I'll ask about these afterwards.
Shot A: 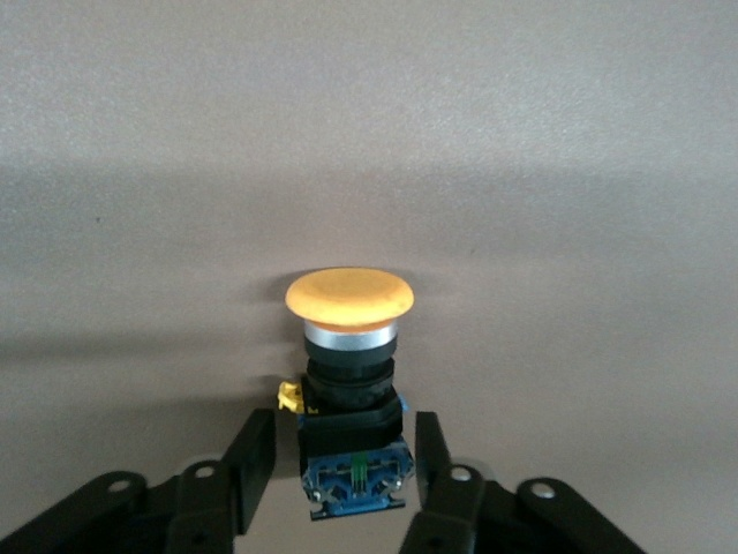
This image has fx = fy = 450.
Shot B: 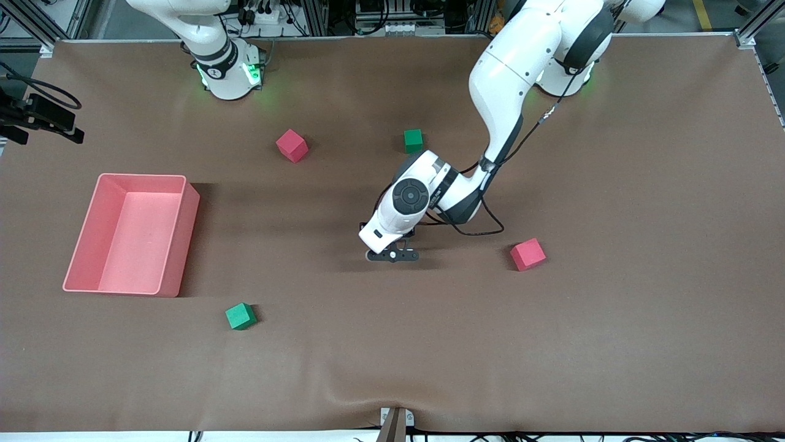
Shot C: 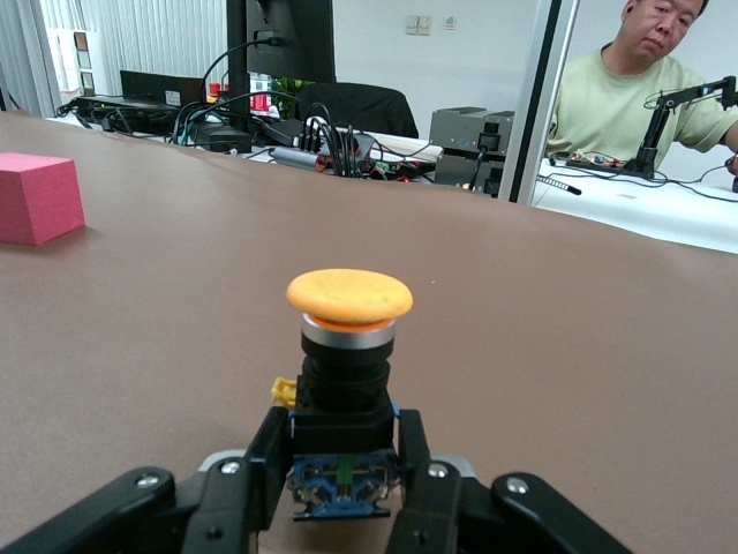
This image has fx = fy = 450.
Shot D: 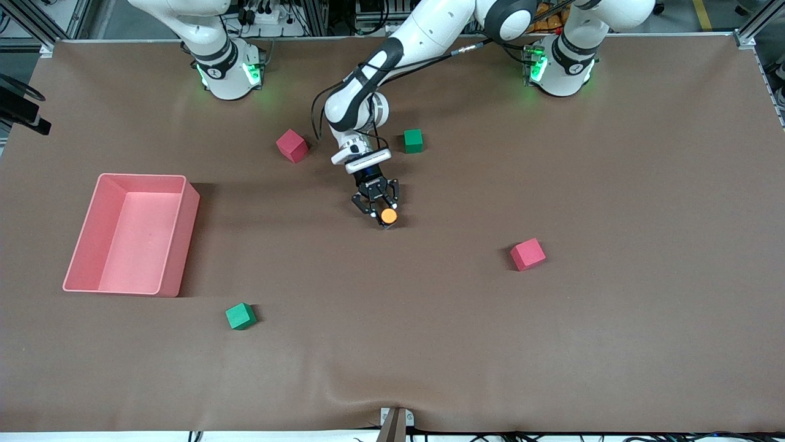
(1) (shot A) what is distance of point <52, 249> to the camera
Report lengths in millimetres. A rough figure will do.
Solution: about 134 mm
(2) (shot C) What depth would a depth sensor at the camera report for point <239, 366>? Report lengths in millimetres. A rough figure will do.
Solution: about 237 mm
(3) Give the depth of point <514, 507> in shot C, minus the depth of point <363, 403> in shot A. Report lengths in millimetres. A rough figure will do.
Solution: -34 mm
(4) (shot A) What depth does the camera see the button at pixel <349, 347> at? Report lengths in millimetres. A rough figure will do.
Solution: about 128 mm
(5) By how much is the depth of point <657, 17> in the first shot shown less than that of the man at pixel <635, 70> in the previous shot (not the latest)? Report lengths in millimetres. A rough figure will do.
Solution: 1380 mm
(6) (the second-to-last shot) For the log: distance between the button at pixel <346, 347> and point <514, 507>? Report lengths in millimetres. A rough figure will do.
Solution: about 57 mm
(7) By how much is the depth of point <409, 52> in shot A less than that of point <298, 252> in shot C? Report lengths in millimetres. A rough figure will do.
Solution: 255 mm
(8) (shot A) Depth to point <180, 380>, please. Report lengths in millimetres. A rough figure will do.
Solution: about 152 mm
